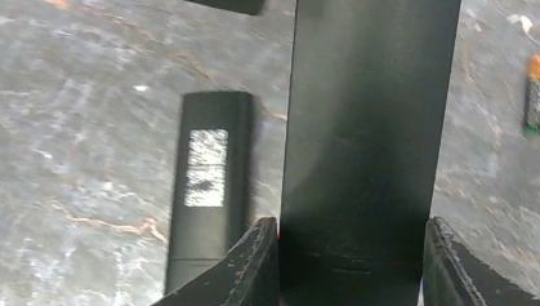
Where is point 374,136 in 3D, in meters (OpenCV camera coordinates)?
(0.025, -0.004, 0.129)

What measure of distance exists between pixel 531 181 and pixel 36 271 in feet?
0.87

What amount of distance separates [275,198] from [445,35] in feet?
0.61

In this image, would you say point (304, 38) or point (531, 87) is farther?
point (531, 87)

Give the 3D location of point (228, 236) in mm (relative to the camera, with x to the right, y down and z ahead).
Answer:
(-19, 42, 285)

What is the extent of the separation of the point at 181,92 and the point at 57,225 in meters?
0.10

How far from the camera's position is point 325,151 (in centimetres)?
13.1

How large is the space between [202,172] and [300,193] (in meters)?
0.17

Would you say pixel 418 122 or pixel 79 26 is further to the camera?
pixel 79 26

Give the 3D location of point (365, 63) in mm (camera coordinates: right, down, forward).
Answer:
(22, -20, 126)

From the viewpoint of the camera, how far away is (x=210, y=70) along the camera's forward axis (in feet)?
1.08

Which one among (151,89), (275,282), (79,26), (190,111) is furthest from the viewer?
(79,26)

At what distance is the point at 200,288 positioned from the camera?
0.320 feet

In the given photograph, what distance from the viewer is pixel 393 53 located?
124 mm

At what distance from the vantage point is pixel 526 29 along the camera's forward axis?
28.9cm

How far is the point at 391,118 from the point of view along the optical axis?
12.8 centimetres

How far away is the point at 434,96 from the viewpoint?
0.414 ft

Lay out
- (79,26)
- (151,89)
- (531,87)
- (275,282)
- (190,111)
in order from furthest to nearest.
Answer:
(79,26) > (151,89) > (190,111) > (531,87) > (275,282)

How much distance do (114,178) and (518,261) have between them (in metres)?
0.22

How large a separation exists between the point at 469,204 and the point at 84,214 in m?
0.21

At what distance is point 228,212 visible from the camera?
0.29 metres

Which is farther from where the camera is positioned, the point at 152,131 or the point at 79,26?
the point at 79,26

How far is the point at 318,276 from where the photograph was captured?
0.14 metres
